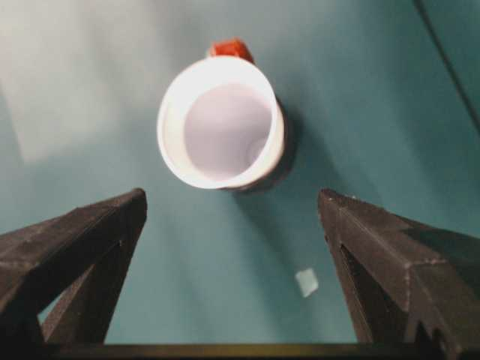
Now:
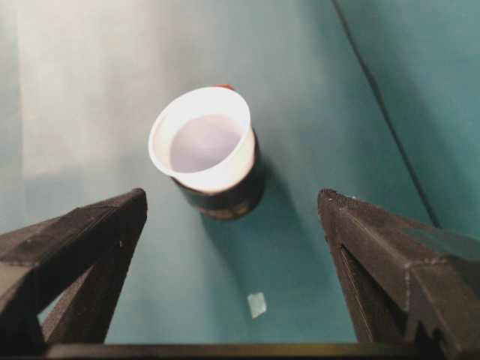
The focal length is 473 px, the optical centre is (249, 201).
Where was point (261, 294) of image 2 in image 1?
[310, 270]
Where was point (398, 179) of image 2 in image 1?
[452, 119]
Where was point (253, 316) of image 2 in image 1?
[305, 294]
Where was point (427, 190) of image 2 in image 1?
out of view
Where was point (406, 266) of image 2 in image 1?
on the gripper
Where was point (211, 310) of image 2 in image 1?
[260, 292]
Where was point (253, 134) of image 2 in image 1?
[282, 110]
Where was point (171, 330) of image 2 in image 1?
[222, 317]
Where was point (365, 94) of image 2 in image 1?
[404, 8]
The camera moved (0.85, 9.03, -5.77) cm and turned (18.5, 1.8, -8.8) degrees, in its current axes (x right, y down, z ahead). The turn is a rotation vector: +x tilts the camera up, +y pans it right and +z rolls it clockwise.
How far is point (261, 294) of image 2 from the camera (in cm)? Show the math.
In image 1: (310, 270)
Lens distortion: small
Without the rotation = (310, 270) rotated by (-18.5, -1.8, 8.8) degrees = (276, 448)
Parallax in y = 448 - 294 = 154 px
Pixels from centre = 448 - 201 = 247 px
Depth = (focal length * move down - pixels from centre * move ahead) / parallax = (473 * 9.03 - 247 * (-5.77)) / 154 = (4271.19 - (-1425.19)) / 154 = 5696.38 / 154 = 37.0 cm
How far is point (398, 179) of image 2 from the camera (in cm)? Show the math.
In image 1: (452, 119)
Lens distortion: small
Without the rotation = (452, 119) rotated by (-18.5, -1.8, 8.8) degrees = (434, 303)
Parallax in y = 303 - 179 = 124 px
Pixels from centre = 303 - 201 = 102 px
Depth = (focal length * move down - pixels from centre * move ahead) / parallax = (473 * 9.03 - 102 * (-5.77)) / 124 = (4271.19 - (-588.54)) / 124 = 4859.73 / 124 = 39.2 cm
